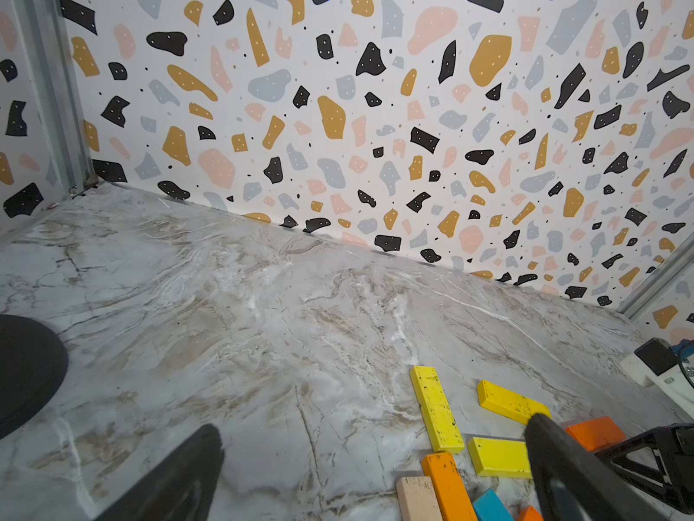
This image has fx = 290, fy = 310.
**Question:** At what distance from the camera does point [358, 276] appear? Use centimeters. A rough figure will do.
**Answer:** Around 48 centimeters

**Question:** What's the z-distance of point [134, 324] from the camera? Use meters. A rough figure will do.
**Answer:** Around 0.31 meters

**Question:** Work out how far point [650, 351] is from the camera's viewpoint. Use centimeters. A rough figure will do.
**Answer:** Around 30 centimeters

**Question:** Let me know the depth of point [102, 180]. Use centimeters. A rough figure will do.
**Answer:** Around 51 centimeters

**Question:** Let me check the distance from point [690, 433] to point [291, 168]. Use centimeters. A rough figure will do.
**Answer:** Around 57 centimeters

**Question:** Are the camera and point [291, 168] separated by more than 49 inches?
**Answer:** Nope

